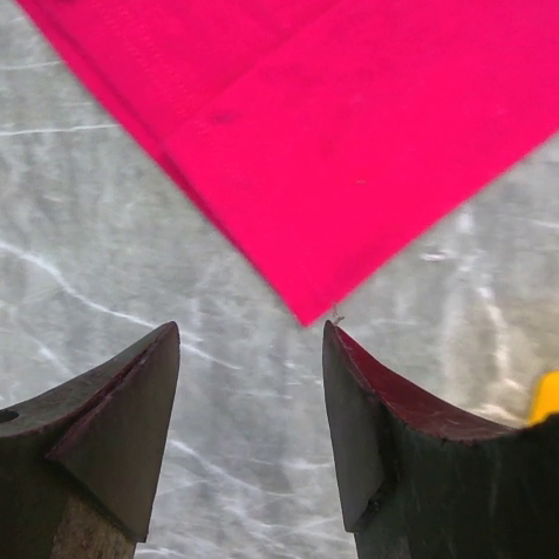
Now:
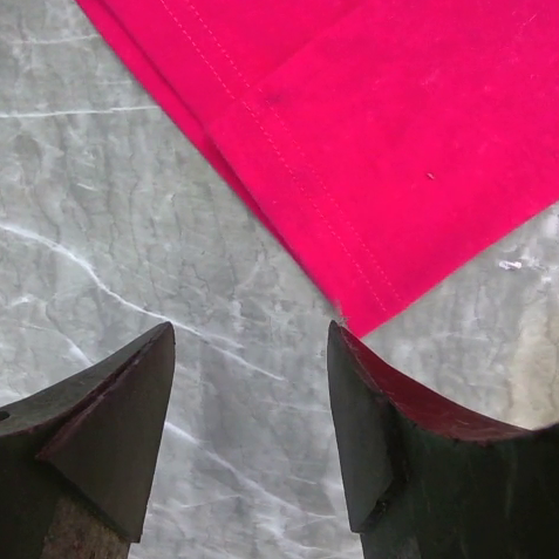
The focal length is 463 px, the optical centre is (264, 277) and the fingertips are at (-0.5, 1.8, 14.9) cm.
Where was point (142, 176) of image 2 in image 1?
[104, 188]
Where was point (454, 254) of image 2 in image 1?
[383, 249]
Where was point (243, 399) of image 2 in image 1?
[204, 388]
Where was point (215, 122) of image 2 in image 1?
[169, 138]
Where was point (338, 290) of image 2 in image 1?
[286, 285]
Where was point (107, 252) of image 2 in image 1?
[73, 258]
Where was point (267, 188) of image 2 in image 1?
[219, 196]
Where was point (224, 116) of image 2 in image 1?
[178, 133]
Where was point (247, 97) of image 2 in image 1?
[198, 117]
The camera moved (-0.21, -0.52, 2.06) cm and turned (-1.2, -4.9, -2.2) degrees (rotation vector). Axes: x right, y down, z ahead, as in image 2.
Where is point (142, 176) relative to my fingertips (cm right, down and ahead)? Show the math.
Match in image 1: (104, 188)
Lens distortion: small
Corrected for the turn = (104, 188) rotated by (1.2, 4.9, 2.2) degrees = (150, 175)
Parallax in x = 150 − 142 = 8 px, too small to triangulate
Estimated depth ≈ 16.4 cm
Right of the camera = (x − centre x) × depth / focal length = (142 − 264) × 16.4 / 463 = -4.3 cm
Down from the camera = (y − centre y) × depth / focal length = (176 − 277) × 16.4 / 463 = -3.6 cm
Offset = (right, down, depth) − fingertips = (-4.3, -3.6, 16.4) − (-0.5, 1.8, 14.9) = (-3.8, -5.4, 1.5) cm
Between the fingers? no
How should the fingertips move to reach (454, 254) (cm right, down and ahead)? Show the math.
Match in image 1: (383, 249)
Lens distortion: small
Corrected for the turn = (383, 249) rotated by (1.2, 4.9, 2.2) degrees = (428, 244)
Parallax in x = 428 − 454 = -26 px
Pixels from centre = 428 − 264 = 164 px
Depth = (focal length × move right − pixels from centre × move ahead) / parallax = (463 × (-0.21) − 164 × 2.06) / (-26) = (-97.23 − 337.84) / (-26) = -435.07 / (-26) = 16.7 cm
Right of the camera = (x − centre x) × depth / focal length = (454 − 264) × 16.7 / 463 = 6.9 cm
Down from the camera = (y − centre y) × depth / focal length = (254 − 277) × 16.7 / 463 = -0.8 cm
Offset = (right, down, depth) − fingertips = (6.9, -0.8, 16.7) − (-0.5, 1.8, 14.9) = (7.4, -2.6, 1.8) cm
Between the fingers? no
